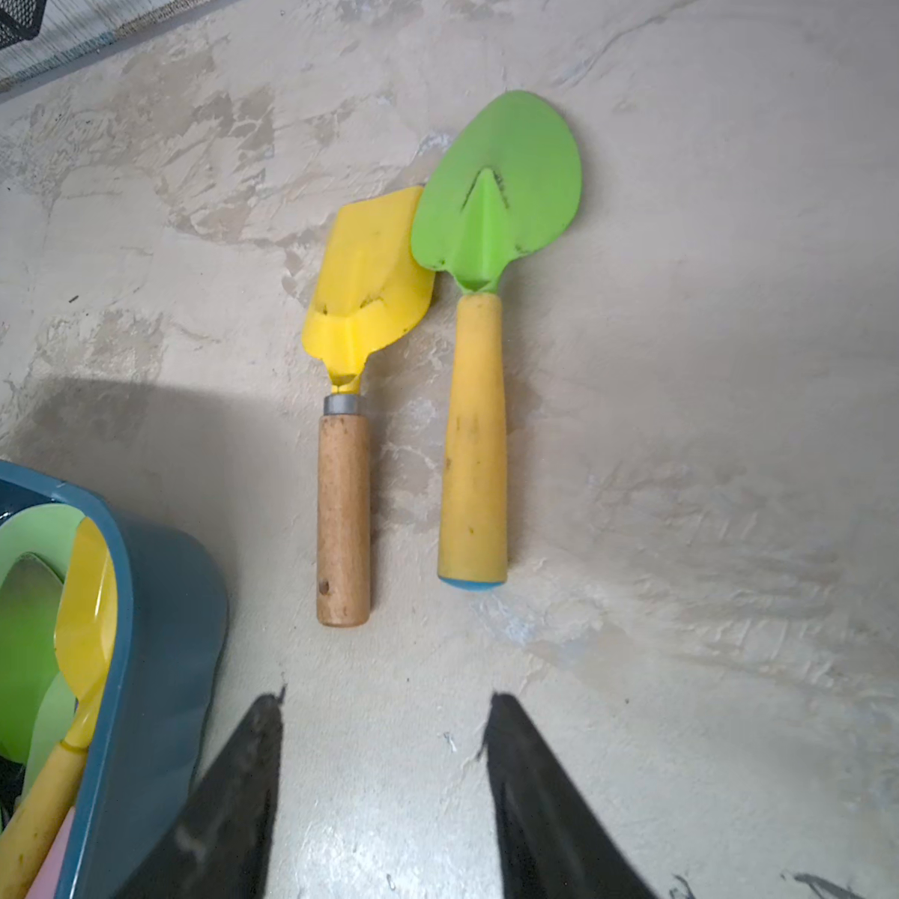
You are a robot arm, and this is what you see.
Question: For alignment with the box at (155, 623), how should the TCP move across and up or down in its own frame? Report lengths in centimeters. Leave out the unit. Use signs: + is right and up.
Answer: -9, -5

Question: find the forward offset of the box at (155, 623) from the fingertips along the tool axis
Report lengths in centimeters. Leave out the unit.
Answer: 8

